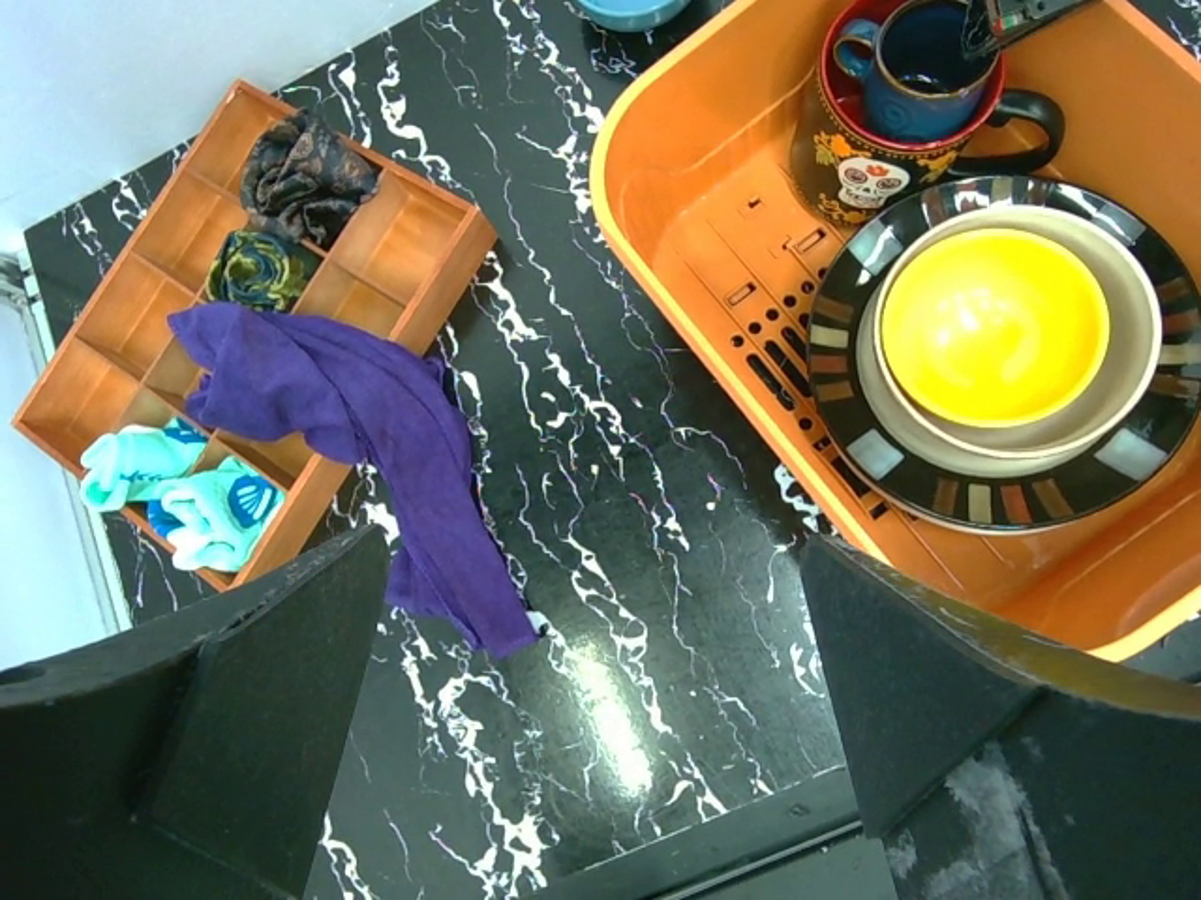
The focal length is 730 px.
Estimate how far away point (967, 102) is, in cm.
39.7
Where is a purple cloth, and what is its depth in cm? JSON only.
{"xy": [314, 375], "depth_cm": 51.7}
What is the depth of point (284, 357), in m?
0.518
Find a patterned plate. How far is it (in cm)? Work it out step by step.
Location: (1048, 497)
Opposite edges: (1004, 177), (1004, 531)
Size in pixels = 531 - 177 = 354 px
Real size ≈ 22.0 cm
Depth = focal length × real size / size in pixels = 730 × 22.0 / 354 = 45.4 cm
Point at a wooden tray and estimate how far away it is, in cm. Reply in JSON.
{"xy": [402, 263], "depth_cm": 60.4}
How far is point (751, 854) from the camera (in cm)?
49.6
